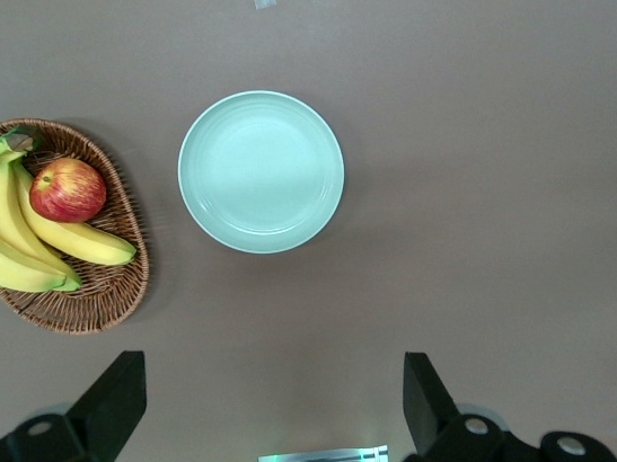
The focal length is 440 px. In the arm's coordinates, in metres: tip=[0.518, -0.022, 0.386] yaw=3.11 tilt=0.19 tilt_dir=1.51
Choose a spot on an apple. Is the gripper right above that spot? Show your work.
Apple: pixel (68, 192)
Spot straight below the gripper: (296, 162)
Error right in the picture ≈ -0.248 m
Error up in the picture ≈ -0.014 m
Picture right, in the arm's axes = (cos(yaw), sin(yaw)) = (cos(3.11), sin(3.11)) = (-1.000, 0.032)
Picture up, in the arm's axes = (-sin(yaw), cos(yaw)) = (-0.032, -1.000)
Move = error right × picture right + error up × picture up = -0.248 × (-1.000, 0.032) + (-0.014) × (-0.032, -1.000) = (0.248, 0.006) m
New position = tip + move = (0.518, -0.022) + (0.248, 0.006) = (0.766, -0.016) m
Distance to move = √(0.248² + 0.006²) = 0.248 m
Lined up (within 0.02 m)? 0.248 ≥ 0.02, so no
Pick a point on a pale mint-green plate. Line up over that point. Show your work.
Pale mint-green plate: pixel (261, 171)
Spot straight below the gripper: (296, 162)
Error right in the picture ≈ -0.044 m
Error up in the picture ≈ -0.011 m
Picture right, in the arm's axes = (cos(yaw), sin(yaw)) = (cos(3.11), sin(3.11)) = (-1.000, 0.032)
Picture up, in the arm's axes = (-sin(yaw), cos(yaw)) = (-0.032, -1.000)
Move = error right × picture right + error up × picture up = -0.044 × (-1.000, 0.032) + (-0.011) × (-0.032, -1.000) = (0.044, 0.010) m
New position = tip + move = (0.518, -0.022) + (0.044, 0.010) = (0.562, -0.012) m
Distance to move = √(0.044² + 0.010²) = 0.045 m
Lined up already (within 0.02 m)? 0.045 ≥ 0.02, so no
